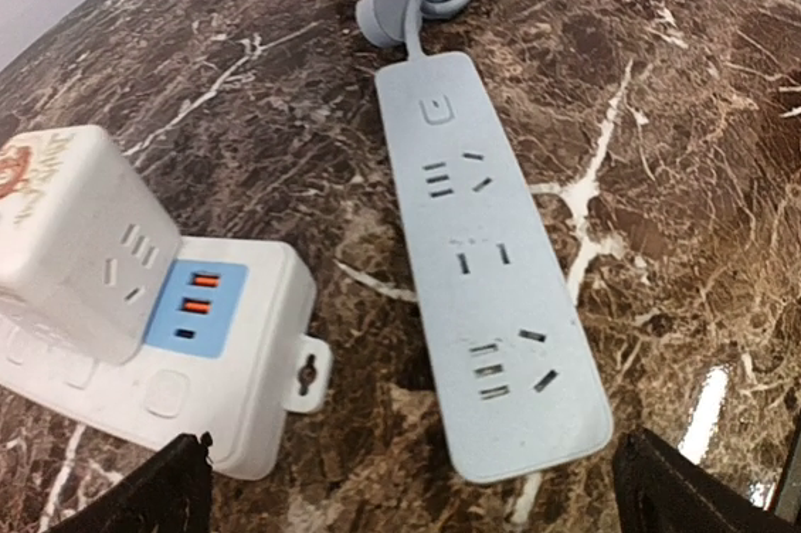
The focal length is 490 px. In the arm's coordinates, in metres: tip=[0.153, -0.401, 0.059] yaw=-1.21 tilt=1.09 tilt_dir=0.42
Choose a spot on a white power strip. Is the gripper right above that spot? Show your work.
White power strip: at (522, 397)
Where the gripper would land: (439, 488)
Gap right in the picture ~ 0.025 m
Gap up in the picture ~ 0.021 m
Picture right, in the arm's axes = (cos(yaw), sin(yaw)) = (cos(-1.21), sin(-1.21)) = (0.353, -0.936)
Picture up, in the arm's axes = (-sin(yaw), cos(yaw)) = (0.936, 0.353)
Move = gap right * picture right + gap up * picture up = 0.025 * (0.353, -0.936) + 0.021 * (0.936, 0.353) = (0.028, -0.016) m
Goal = tip + move = (0.153, -0.401) + (0.028, -0.016) = (0.181, -0.417) m
Length of the move = sqrt(0.028**2 + (-0.016)**2) = 0.032 m
Lined up (within 0.02 m)? 0.032 >= 0.02, so no
